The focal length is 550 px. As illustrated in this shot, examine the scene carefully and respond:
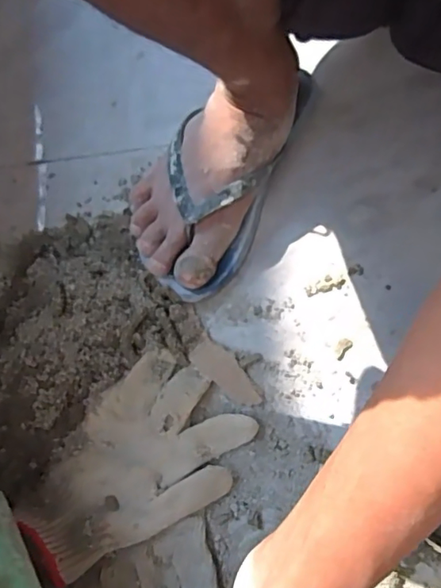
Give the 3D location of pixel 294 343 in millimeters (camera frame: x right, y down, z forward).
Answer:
(63, 43, 458)

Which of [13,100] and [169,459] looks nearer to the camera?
[169,459]

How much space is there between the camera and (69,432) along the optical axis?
1.404 feet

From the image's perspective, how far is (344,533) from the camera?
21.7 cm

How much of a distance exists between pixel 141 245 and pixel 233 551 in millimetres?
265

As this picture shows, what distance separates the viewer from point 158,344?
0.453m

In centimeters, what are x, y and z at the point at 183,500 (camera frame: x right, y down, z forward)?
(-2.8, 15.3, 38.9)

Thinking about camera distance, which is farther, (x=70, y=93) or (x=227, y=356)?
(x=70, y=93)

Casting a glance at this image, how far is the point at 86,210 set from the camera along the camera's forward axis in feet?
1.750

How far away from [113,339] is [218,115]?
20.2cm

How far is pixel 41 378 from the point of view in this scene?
42.6 centimetres

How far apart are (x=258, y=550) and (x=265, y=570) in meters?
0.015

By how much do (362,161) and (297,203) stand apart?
0.076 metres

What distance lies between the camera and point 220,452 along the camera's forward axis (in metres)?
0.417

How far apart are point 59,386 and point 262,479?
17.4 centimetres

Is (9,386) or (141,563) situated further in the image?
(9,386)

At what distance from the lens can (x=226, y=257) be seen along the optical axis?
0.487 m

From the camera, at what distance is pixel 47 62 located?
2.023 ft

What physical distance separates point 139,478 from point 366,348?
0.695ft

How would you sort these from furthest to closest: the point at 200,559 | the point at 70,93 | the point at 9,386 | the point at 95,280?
the point at 70,93, the point at 95,280, the point at 9,386, the point at 200,559

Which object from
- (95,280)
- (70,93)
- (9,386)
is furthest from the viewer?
(70,93)

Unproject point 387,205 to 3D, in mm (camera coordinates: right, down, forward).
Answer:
(151, -77, 507)

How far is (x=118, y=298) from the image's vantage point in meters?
0.459
